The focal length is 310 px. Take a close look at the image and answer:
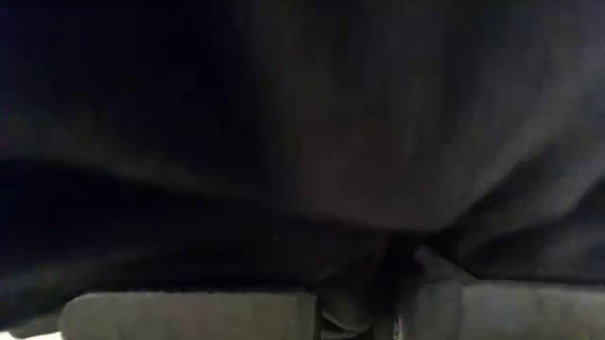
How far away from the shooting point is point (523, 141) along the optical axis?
0.232 ft

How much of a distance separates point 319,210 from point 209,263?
2.8cm

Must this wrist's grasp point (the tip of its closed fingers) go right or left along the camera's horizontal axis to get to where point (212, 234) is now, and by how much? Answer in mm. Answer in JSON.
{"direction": "left", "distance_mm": 32}

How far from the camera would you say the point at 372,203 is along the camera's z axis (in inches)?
2.80

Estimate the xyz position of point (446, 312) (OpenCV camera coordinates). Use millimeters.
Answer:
(23, 23, 50)

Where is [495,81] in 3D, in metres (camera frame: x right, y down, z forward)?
(0.041, -0.020, 0.066)

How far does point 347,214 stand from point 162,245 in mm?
42

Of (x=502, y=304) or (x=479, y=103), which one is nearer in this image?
(x=502, y=304)

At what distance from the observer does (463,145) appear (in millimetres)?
69

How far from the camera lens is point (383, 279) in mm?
77

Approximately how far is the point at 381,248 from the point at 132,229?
57 mm

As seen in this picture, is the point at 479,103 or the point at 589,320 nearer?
the point at 589,320

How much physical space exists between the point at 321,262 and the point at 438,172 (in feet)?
0.112

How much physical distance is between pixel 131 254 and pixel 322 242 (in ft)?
0.141

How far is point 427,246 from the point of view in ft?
0.246

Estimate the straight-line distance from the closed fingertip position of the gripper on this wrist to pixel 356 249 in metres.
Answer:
0.034

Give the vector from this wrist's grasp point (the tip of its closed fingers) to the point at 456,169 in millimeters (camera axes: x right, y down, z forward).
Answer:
(24, -19, -38)

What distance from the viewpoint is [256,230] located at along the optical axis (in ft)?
0.230

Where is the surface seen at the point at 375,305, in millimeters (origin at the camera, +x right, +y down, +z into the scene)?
(18, 35, 81)

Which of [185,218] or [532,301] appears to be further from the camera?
[185,218]

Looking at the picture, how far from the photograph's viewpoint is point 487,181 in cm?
7.2

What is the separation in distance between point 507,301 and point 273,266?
0.043 meters

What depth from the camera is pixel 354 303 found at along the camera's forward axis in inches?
3.10

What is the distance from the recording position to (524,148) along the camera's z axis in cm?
7.1
